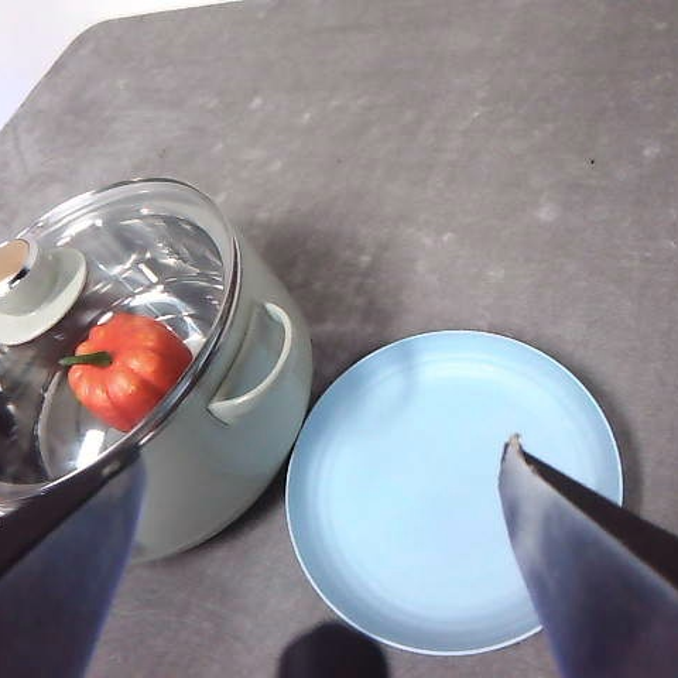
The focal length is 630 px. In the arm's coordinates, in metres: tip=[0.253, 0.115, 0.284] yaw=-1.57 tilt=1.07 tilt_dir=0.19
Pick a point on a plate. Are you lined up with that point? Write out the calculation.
Plate: at (399, 530)
Going straight down, the gripper lands: below the image
Offset right in the image ≈ -0.038 m
Offset up in the image ≈ 0.089 m
Image right, in the arm's axes = (cos(yaw), sin(yaw)) = (cos(-1.57), sin(-1.57)) = (0.001, -1.000)
Image up, in the arm's axes = (-sin(yaw), cos(yaw)) = (1.000, 0.001)
Move = offset right · image right + offset up · image up = -0.038 · (0.001, -1.000) + 0.089 · (1.000, 0.001) = (0.089, 0.038) m
New position = tip + move = (0.253, 0.115) + (0.089, 0.038) = (0.342, 0.153) m
Distance to move = √(0.089² + 0.038²) = 0.097 m
Lined up (within 0.02 m)? 0.097 ≥ 0.02, so no
